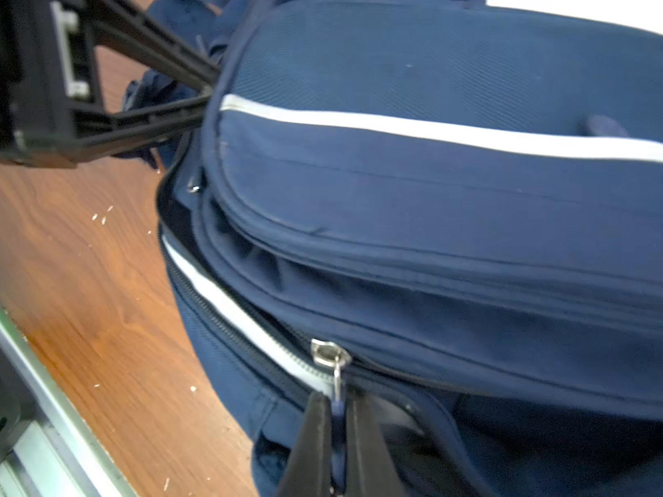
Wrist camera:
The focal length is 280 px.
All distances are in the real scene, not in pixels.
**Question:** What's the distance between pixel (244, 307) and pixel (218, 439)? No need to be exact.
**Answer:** 0.14 m

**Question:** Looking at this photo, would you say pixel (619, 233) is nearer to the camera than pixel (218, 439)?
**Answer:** Yes

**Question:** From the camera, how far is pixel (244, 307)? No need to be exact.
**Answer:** 0.10 m

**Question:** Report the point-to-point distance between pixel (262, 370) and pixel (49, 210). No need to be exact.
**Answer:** 0.34 m

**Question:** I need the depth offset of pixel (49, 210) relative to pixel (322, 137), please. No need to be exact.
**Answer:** 0.17 m

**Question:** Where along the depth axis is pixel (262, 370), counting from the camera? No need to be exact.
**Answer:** 0.11 m

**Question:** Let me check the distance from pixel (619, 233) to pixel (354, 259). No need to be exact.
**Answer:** 0.08 m

